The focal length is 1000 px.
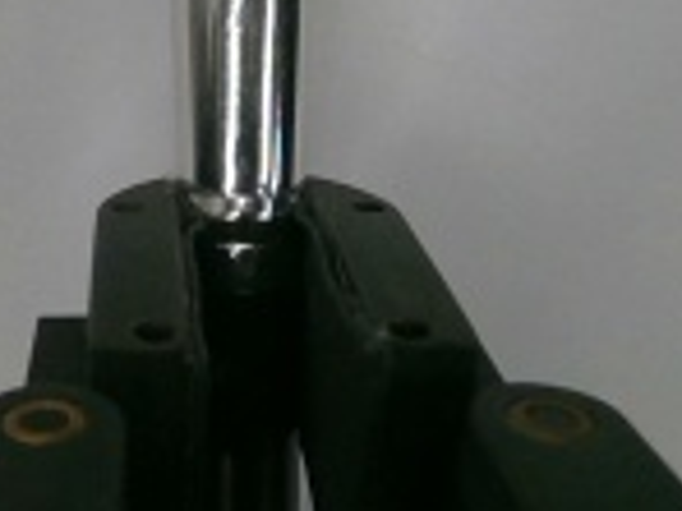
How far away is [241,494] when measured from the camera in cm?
8.9

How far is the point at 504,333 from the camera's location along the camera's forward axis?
140 millimetres

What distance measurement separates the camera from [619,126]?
143 millimetres

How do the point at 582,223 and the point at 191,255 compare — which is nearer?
the point at 191,255

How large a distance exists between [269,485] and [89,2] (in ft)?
0.25

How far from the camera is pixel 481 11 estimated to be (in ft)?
0.46

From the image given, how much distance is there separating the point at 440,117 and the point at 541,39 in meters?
0.02

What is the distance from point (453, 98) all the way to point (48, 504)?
0.308ft

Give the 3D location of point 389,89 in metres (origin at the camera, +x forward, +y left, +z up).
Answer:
(0.139, -0.006, 0.023)

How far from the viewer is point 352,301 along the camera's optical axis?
0.08 meters

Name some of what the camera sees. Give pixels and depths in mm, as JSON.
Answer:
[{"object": "brush", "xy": [237, 2], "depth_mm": 81}]

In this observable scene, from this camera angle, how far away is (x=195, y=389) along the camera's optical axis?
0.07 m

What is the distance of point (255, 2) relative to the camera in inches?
3.21

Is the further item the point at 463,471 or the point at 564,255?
the point at 564,255

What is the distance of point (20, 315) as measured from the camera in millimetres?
131

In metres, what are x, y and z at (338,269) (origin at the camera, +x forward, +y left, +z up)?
(0.084, 0.001, -0.001)

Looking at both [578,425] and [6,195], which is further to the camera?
[6,195]
